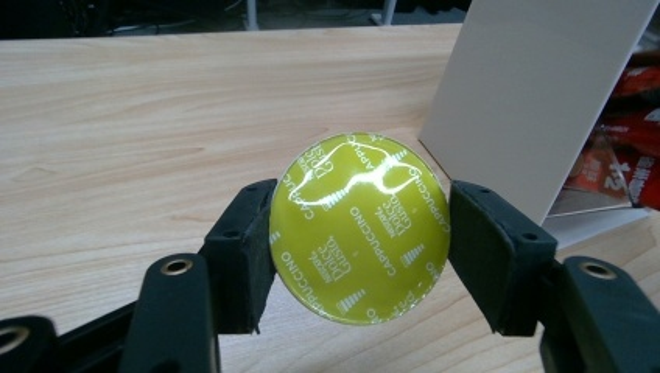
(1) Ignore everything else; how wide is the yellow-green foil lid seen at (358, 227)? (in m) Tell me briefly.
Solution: 0.047 metres, roughly.
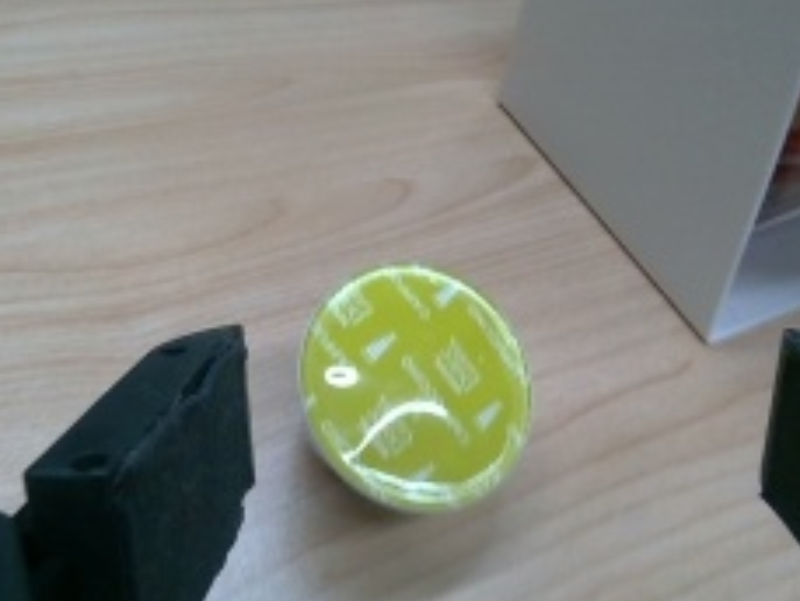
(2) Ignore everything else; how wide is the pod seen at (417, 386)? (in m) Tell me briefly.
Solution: 0.048 metres, roughly.
